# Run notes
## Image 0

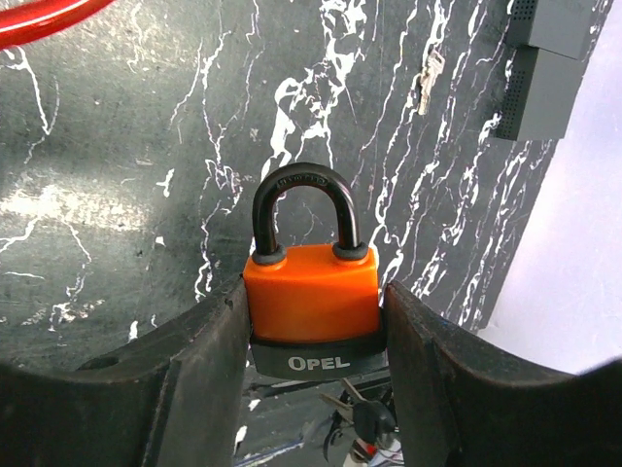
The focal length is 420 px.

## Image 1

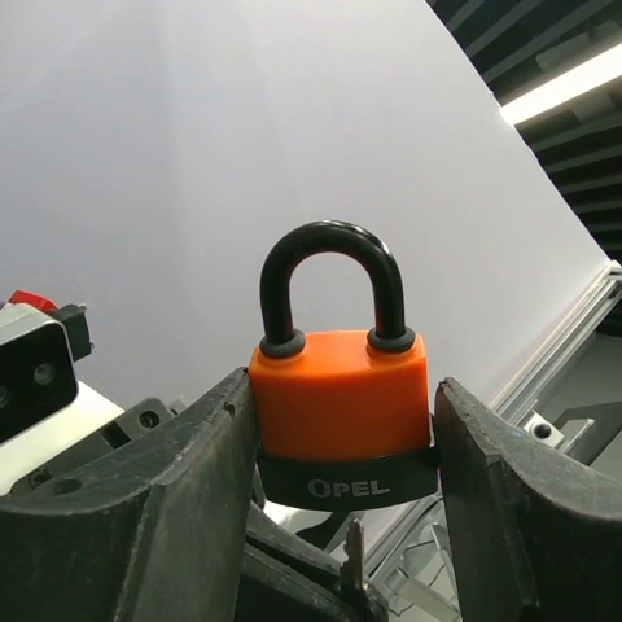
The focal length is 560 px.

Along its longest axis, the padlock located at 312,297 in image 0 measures 6.7 centimetres.
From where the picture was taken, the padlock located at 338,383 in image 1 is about 12.2 centimetres away.
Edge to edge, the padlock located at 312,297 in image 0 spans 4.1 centimetres.
